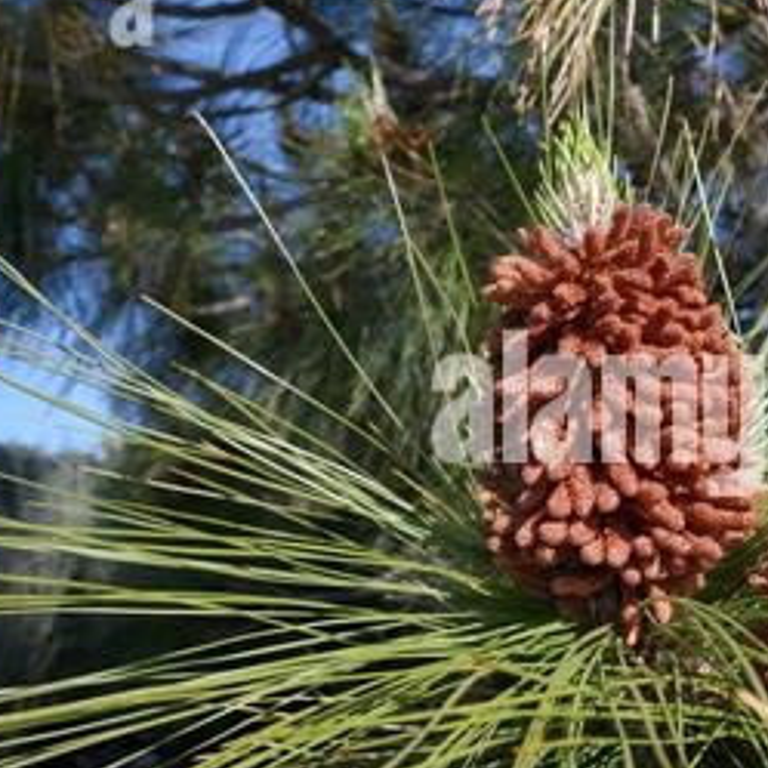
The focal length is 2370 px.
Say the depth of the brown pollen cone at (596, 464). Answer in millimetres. 540mm
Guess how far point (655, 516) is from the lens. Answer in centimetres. 54cm
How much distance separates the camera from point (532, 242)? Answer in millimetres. 554mm
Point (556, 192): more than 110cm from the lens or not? no
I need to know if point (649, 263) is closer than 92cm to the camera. yes
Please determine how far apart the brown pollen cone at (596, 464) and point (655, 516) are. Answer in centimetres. 2cm
